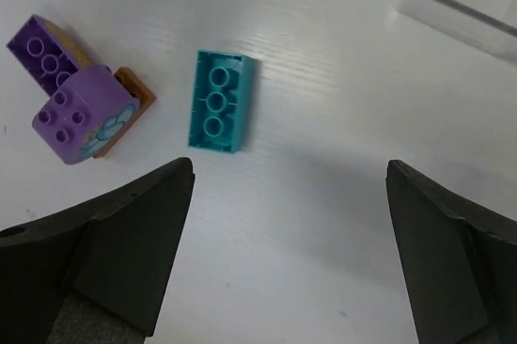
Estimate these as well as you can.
[request] Sweeping the teal plastic brick at (221, 99) farther from the flat purple studded brick at (45, 53): fingers go on which side of the teal plastic brick at (221, 99), right or left, in the camera view?
[reply] left
[request] Sweeping your eyes across from the right edge, would the flat purple studded brick at (45, 53) be seen after or before the midpoint?
[reply] after
